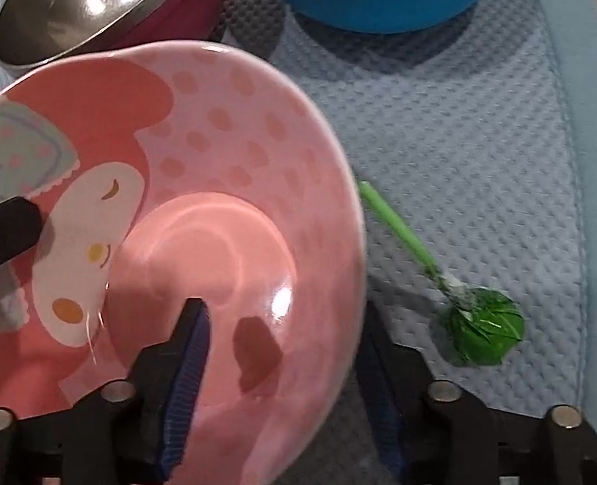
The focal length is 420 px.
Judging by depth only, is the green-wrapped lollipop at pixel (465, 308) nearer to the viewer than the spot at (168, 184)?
Yes
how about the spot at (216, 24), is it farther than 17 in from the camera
No
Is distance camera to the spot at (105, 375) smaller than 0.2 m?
Yes
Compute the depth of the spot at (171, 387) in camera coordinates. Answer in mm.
78 mm
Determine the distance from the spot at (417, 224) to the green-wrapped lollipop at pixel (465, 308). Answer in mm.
31 mm
